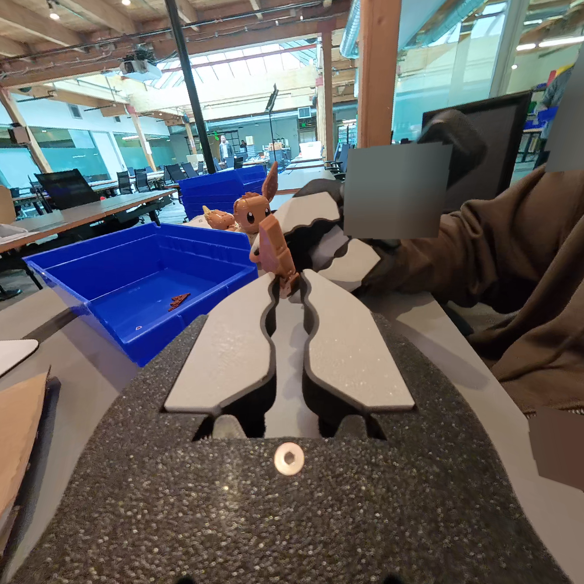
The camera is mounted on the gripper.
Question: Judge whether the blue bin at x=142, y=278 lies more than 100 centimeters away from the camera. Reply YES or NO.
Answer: NO

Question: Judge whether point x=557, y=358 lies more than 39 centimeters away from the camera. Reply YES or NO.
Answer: NO

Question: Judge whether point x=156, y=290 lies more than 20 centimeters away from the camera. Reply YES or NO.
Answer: YES

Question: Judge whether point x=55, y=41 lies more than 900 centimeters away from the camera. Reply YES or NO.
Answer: NO

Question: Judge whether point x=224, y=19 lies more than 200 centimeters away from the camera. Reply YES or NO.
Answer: YES

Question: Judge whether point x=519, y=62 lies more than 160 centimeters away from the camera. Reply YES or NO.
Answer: YES

